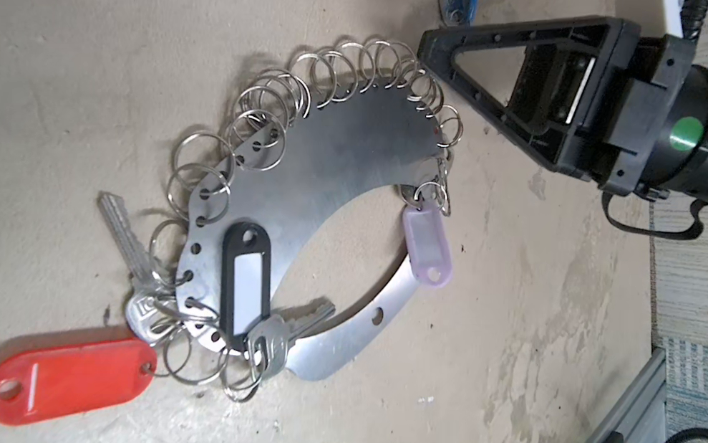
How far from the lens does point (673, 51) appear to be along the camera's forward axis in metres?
0.188

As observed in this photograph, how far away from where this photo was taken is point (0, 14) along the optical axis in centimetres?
14.3

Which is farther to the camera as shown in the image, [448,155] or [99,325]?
[448,155]

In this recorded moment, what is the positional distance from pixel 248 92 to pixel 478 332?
22.2 cm

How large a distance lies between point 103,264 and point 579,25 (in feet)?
0.680

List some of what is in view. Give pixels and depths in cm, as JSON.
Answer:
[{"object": "black-and-white-tagged key", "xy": [245, 281], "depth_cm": 19.8}, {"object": "red-tagged key", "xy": [66, 378], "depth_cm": 15.9}]

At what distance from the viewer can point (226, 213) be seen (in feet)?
0.647

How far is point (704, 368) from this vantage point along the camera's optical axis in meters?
0.659

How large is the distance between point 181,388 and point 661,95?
221mm

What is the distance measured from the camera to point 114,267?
6.67 inches

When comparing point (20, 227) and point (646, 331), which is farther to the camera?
point (646, 331)

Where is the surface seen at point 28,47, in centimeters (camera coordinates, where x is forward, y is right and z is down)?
(14.8, -10.0, -5.0)

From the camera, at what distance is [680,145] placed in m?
0.221

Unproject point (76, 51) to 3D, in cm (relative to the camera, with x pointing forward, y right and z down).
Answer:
(15.7, -9.1, -5.2)

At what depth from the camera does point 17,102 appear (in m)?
0.147

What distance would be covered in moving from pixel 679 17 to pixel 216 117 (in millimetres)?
212

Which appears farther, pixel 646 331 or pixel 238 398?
pixel 646 331

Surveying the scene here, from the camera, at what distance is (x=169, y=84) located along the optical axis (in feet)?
0.584
